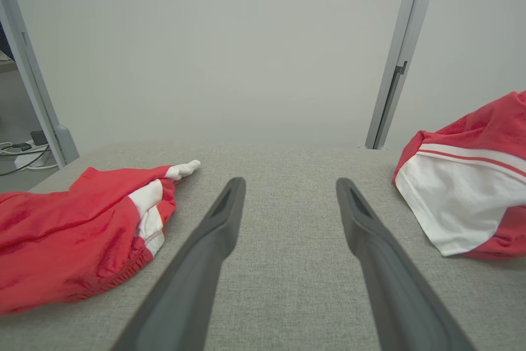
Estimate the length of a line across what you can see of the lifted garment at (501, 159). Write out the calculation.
Actual size ≈ 15.7 cm
Opposite edges: (501, 97), (501, 259)
Size in the image = 259 − 97 = 162 px
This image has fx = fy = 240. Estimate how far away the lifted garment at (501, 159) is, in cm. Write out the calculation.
Distance from the camera = focal length × actual size / size in the image = 240 × 15.7 / 162 = 23.3 cm
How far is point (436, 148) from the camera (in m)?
0.286
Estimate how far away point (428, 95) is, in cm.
68.6
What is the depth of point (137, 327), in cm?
5.1
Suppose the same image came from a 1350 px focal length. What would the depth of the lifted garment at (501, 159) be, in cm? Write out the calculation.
Distance from the camera = focal length × actual size / size in the image = 1350 × 15.7 / 162 = 130.8 cm
